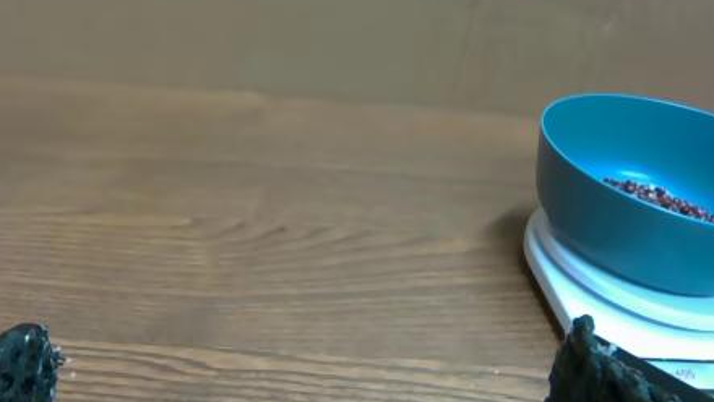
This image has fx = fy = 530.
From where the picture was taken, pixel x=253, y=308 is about 0.324 metres away.
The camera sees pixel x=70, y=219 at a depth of 0.369 metres.
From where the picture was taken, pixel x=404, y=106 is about 0.613 metres away.
